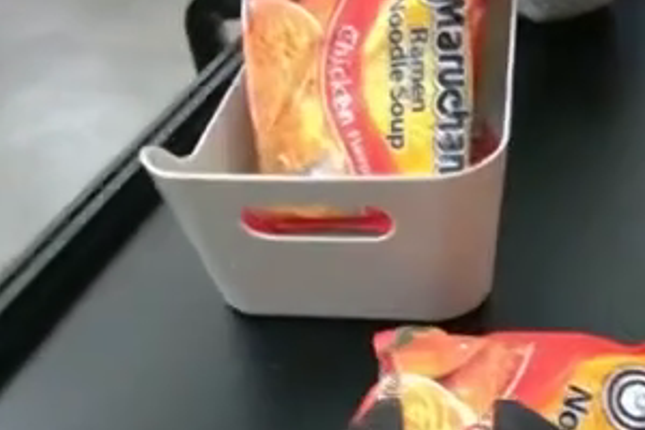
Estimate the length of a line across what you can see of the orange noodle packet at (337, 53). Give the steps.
True span ~ 10.4 cm
Opposite edges: (244, 53), (469, 53)
Span in the image = 469 - 244 = 225 px
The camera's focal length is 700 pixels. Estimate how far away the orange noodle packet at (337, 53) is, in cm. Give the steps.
Distance = focal length * true span / span in the image = 700 * 10.4 / 225 = 32.4 cm
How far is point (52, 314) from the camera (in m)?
0.33
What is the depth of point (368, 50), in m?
0.32
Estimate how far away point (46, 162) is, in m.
2.05
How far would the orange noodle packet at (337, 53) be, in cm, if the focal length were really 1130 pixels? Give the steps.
Distance = focal length * true span / span in the image = 1130 * 10.4 / 225 = 52.2 cm
